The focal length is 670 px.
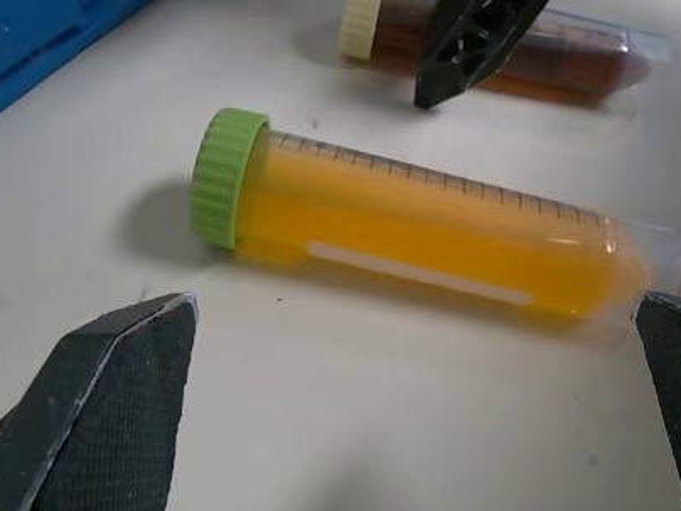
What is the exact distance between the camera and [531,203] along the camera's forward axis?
0.528 feet

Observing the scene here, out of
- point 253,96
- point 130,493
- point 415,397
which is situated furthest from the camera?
point 253,96

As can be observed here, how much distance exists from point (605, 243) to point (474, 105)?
9.1cm

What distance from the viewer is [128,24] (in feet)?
0.794

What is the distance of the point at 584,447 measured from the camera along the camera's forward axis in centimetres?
14.0

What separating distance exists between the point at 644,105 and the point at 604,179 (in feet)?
0.190

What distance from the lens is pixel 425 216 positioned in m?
0.156

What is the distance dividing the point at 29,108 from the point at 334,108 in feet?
0.307

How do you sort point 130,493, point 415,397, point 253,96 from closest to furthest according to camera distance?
point 130,493, point 415,397, point 253,96

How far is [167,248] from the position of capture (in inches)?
6.62

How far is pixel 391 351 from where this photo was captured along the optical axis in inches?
6.07

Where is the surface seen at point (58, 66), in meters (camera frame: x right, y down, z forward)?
(-0.090, -0.061, 0.215)

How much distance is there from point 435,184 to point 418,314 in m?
0.032

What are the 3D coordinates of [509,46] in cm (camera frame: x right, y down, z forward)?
(5.1, -6.3, 19.9)

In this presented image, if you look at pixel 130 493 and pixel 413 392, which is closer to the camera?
pixel 130 493

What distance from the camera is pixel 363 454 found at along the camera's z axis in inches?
5.26

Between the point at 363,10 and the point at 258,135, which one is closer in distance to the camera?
the point at 258,135

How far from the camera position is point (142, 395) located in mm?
79

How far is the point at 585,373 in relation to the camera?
0.511 ft

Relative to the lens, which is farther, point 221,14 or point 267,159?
point 221,14

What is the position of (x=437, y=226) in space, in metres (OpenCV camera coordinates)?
(0.023, -0.007, 0.155)

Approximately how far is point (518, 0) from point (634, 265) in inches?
3.27
